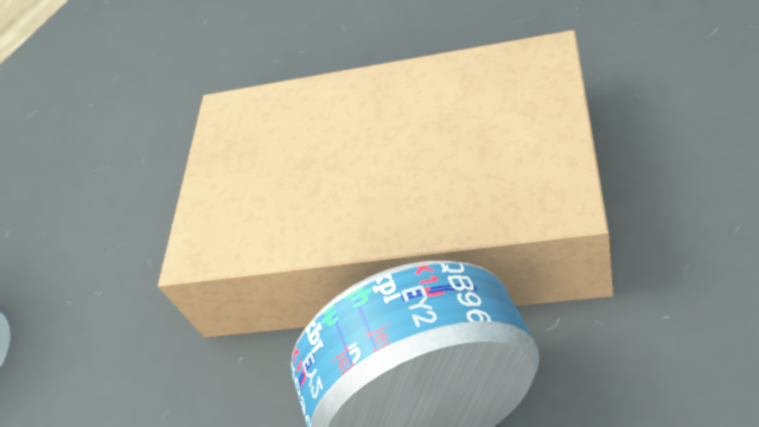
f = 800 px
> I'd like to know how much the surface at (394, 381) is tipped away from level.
approximately 90 deg
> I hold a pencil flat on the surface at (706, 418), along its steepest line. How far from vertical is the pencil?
approximately 90 deg
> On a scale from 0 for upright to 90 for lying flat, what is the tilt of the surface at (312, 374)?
approximately 43 deg
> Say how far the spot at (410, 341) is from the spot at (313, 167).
approximately 13 centimetres
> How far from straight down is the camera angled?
approximately 40 deg
